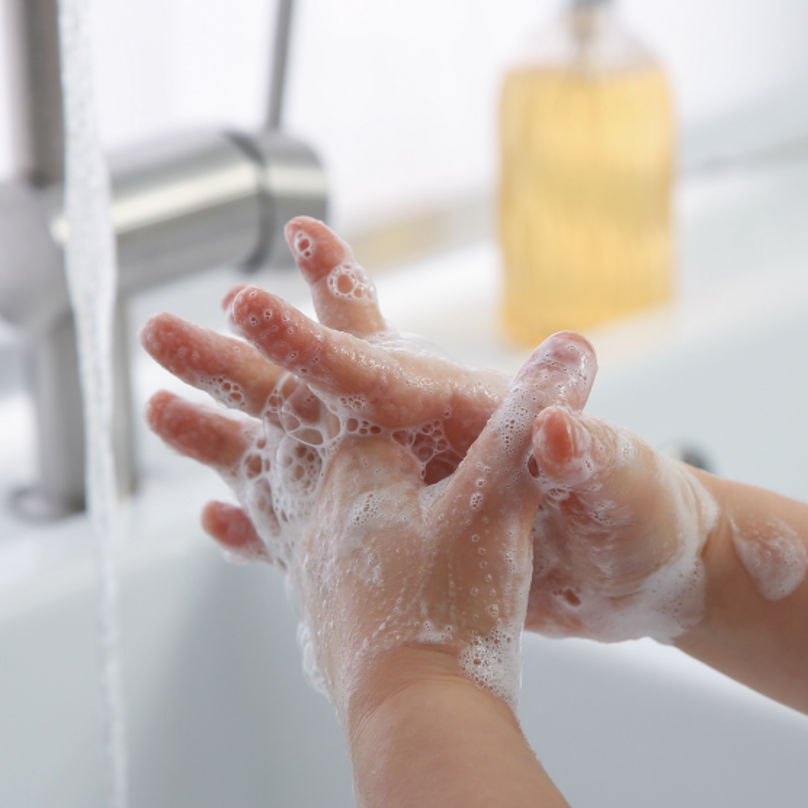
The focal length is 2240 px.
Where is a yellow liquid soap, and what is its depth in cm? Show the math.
Location: (584, 195)
Edges: (573, 329), (596, 70)
Span in the image = √((596 − 573)² + (329 − 70)²) = 260 px
True span ≈ 10.5 cm
Depth = focal length × true span ÷ span in the image = 2240 × 10.5 ÷ 260 = 90.5 cm
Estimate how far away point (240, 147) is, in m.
0.73
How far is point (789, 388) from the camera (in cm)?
93.5
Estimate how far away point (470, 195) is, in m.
1.04
